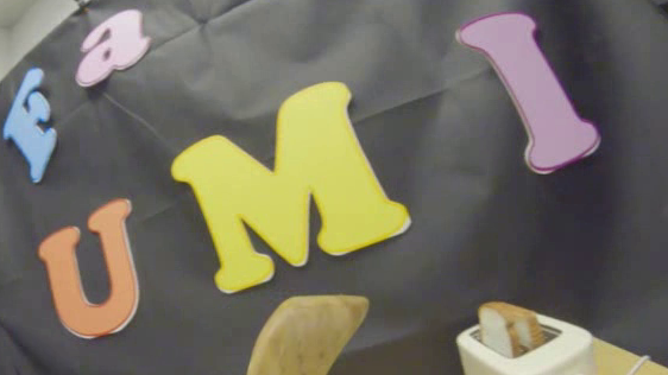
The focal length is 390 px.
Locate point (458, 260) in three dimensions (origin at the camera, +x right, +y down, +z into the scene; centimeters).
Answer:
(20.1, 12.4, 57.5)

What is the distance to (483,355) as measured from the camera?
1.492 feet

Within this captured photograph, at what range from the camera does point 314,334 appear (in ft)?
0.334

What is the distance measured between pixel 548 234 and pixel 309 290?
42.2 cm

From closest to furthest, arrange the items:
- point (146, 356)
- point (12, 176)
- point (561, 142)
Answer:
point (561, 142) < point (146, 356) < point (12, 176)

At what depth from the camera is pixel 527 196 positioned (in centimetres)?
56.4

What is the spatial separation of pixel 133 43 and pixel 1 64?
1.397 metres

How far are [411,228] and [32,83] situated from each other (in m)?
1.113

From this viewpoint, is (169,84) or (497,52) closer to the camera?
(497,52)

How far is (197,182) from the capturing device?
2.216ft

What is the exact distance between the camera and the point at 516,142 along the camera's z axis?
56.7cm

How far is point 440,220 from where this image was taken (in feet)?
1.915

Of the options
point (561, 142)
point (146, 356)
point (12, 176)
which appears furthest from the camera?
point (12, 176)

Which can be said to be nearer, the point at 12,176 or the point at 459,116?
the point at 459,116

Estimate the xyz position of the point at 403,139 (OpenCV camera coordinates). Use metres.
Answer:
(0.113, -0.090, 0.609)

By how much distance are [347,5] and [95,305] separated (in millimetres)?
887

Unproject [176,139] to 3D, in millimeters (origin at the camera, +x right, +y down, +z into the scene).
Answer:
(-303, -117, 702)

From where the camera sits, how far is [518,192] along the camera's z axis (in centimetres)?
56.6

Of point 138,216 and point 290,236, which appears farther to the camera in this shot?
point 138,216

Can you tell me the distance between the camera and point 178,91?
2.336ft

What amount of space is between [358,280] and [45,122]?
0.917 m

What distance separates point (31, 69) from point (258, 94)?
821mm

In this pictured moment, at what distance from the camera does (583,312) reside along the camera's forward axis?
55.5cm
